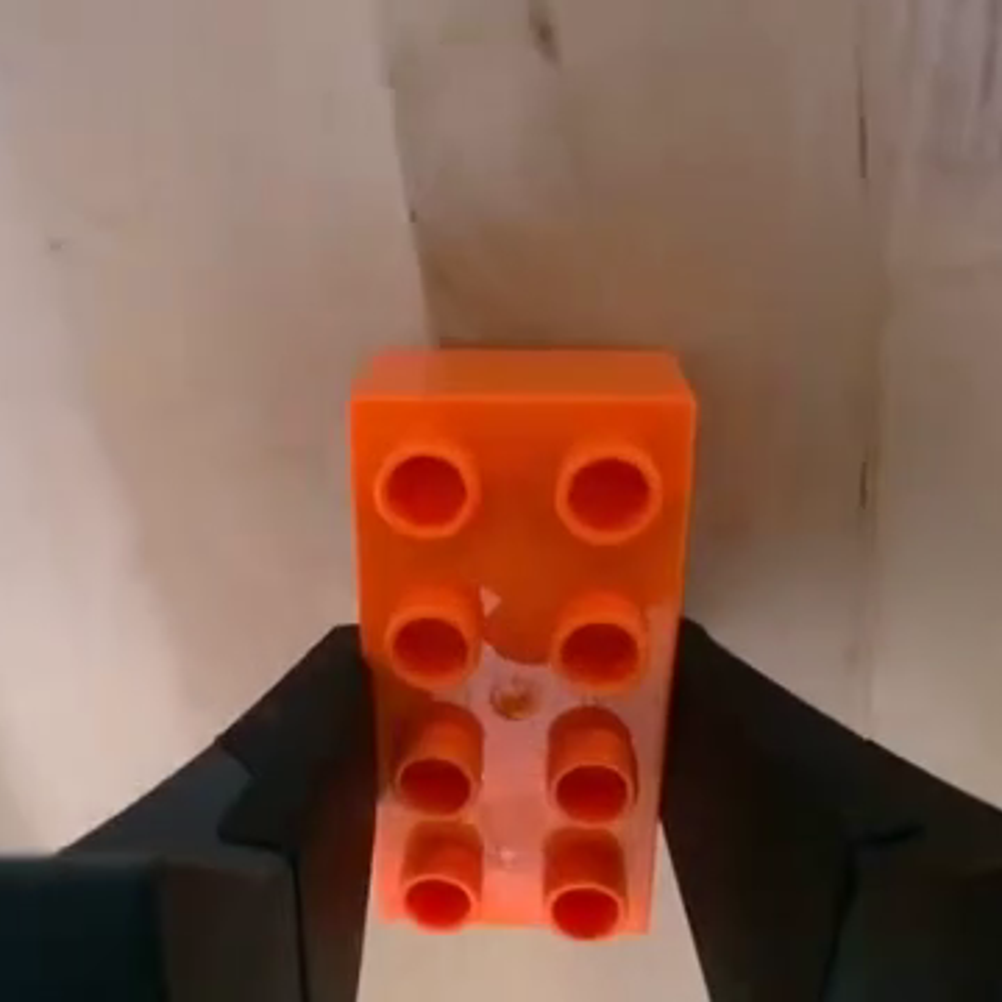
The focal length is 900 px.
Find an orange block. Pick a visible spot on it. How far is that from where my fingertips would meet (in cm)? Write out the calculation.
Where the fingertips would meet: pixel (530, 667), depth ≈ 11.0 cm
Orange block: pixel (524, 446), depth ≈ 7.6 cm
Forward = object depth − fingertip depth = 7.6 − 11.0 = -3.4 cm
Right of the fingertips ≈ -0.4 cm
Down from the fingertips ≈ -2.4 cm
Total distance = √(forward² + right² + down²) = √((-3.4)² + (-0.4)² + (-2.4)²) = 4.2 cm
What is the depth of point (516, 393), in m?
0.07
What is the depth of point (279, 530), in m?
0.10
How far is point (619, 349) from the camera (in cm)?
8.7
